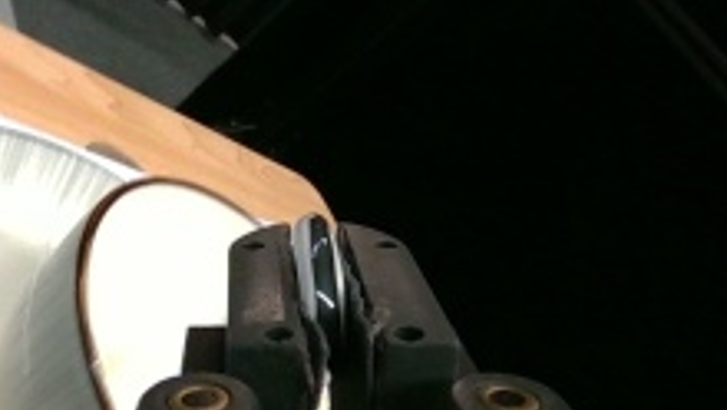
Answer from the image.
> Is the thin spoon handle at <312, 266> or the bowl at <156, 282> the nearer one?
thin spoon handle
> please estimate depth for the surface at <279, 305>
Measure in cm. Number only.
8.7
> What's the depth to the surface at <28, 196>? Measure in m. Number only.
0.217
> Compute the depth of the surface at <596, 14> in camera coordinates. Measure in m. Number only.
1.242
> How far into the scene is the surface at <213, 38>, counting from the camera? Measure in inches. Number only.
108.4
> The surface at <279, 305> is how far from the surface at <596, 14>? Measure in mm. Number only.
1252
